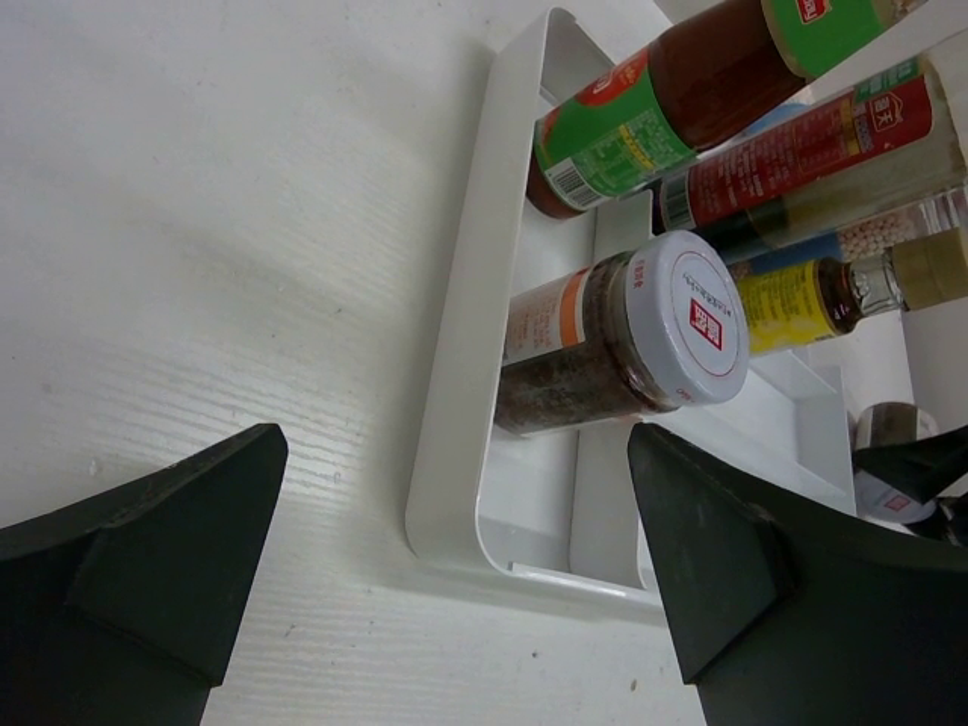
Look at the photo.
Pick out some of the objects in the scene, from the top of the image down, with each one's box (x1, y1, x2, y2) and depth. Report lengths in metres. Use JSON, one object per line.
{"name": "bottle with red label", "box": [526, 0, 927, 218], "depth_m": 0.228}
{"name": "brown sauce bottle", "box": [526, 0, 806, 219], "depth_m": 0.226}
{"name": "white plastic storage tray", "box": [407, 9, 855, 610], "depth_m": 0.272}
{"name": "bottle with red label", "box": [653, 32, 968, 263], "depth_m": 0.250}
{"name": "bottle with yellow label", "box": [738, 228, 968, 355], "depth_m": 0.260}

